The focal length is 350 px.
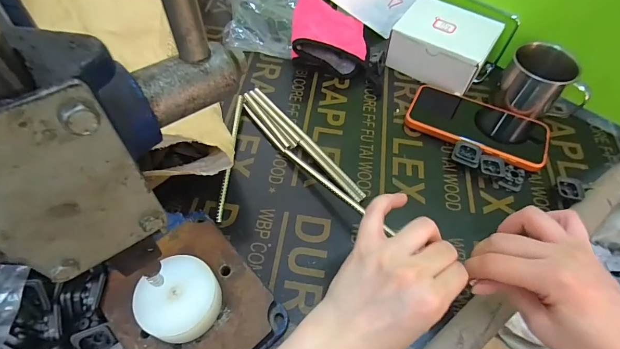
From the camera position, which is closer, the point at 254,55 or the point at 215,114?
the point at 215,114

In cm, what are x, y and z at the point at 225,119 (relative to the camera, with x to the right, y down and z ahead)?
(-10.6, -6.9, 43.1)

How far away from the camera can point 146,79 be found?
14.6cm

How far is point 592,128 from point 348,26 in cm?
34.9

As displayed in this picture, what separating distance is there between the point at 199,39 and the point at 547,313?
27.2 centimetres

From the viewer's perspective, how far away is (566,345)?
229 mm

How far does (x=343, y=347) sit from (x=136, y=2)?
40.6 cm

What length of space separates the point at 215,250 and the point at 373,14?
40.5 cm

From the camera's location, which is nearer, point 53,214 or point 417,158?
point 53,214

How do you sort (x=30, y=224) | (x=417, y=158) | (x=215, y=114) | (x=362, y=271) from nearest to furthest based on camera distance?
(x=30, y=224) → (x=362, y=271) → (x=215, y=114) → (x=417, y=158)

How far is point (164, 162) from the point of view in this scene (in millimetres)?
337

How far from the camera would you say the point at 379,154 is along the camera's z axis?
412 millimetres

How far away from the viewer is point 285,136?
0.407m

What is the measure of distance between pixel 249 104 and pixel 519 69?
1.084ft

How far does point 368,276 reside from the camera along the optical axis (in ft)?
0.796

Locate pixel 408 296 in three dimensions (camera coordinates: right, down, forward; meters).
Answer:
(0.063, 0.078, 0.222)

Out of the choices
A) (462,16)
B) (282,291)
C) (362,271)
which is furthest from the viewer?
(462,16)

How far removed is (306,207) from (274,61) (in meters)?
0.232

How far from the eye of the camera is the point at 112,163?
12.4 cm

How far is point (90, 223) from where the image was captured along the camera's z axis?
0.138m

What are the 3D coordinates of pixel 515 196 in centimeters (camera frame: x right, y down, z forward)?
(23.0, 2.4, 39.0)

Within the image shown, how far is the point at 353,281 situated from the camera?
0.249 metres

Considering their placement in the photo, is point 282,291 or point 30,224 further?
point 282,291
